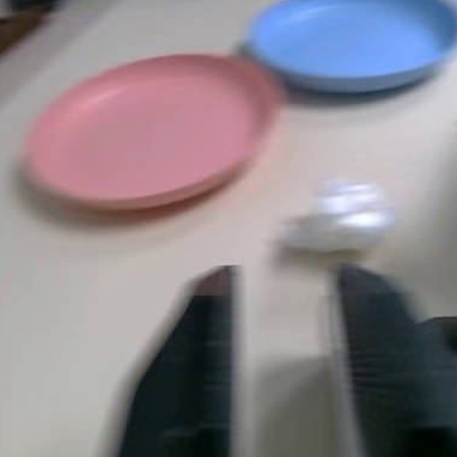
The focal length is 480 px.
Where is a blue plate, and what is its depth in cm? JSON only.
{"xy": [306, 35], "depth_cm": 45.5}
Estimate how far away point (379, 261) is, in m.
0.26
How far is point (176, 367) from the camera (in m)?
0.07
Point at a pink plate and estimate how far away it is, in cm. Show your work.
Pixel: (152, 133)
Endpoints: (28, 163), (280, 100)
Apparent size = sqrt((280 - 28)^2 + (163 - 100)^2) = 260 px
Actual size: about 19.0 cm
Distance from the camera = focal length * actual size / apparent size = 480 * 19.0 / 260 = 35.1 cm
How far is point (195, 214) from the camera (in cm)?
30.4
